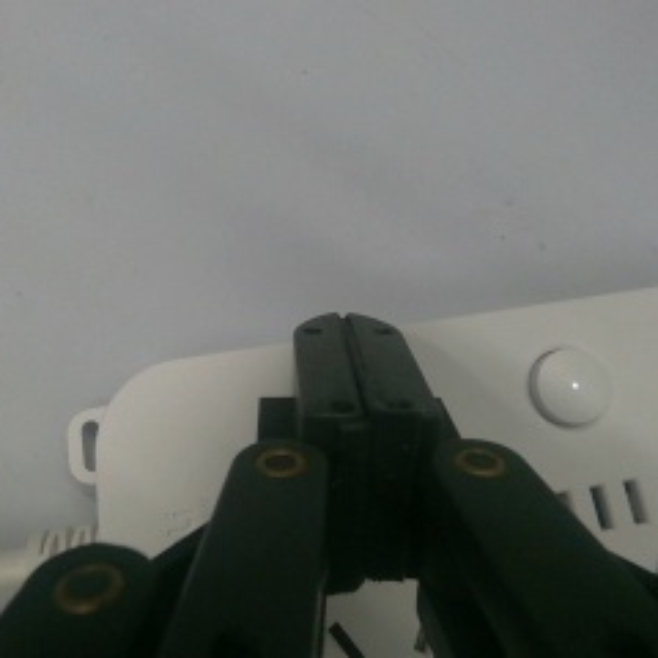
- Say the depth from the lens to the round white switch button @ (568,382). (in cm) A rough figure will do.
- 12 centimetres.
